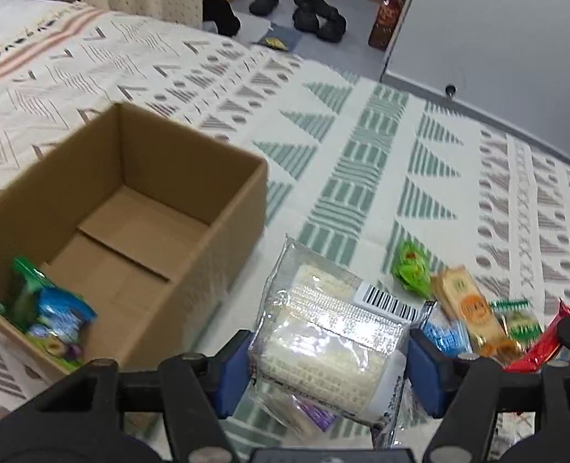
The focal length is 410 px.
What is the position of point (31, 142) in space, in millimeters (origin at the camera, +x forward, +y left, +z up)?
(396, 292, 101)

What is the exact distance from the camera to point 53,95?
0.47m

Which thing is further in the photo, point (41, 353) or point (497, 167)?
point (497, 167)

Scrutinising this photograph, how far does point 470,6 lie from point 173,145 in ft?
4.40

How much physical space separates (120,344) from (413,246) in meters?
0.26

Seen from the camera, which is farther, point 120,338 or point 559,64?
point 559,64

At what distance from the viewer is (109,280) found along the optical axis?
0.995 feet

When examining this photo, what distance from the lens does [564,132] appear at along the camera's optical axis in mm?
1306

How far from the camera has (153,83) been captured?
1.711ft

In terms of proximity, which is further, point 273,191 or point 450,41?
point 450,41

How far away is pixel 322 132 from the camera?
492 mm

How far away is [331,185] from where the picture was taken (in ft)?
1.41

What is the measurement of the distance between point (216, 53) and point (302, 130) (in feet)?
0.74

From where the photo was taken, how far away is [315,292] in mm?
140

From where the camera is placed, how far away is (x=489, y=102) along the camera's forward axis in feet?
4.54

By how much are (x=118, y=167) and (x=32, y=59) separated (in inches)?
15.04

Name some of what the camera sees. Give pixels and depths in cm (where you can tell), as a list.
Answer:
- patterned bedspread [363, 137]: 49.8 cm
- green-striped pack [520, 319]: 32.9 cm
- bottle [387, 18]: 159.7 cm
- open cardboard box [202, 225]
- green packet [410, 266]: 34.3 cm
- orange biscuit pack [470, 308]: 32.0 cm

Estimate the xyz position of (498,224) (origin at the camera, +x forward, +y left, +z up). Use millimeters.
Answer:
(426, -244, 9)
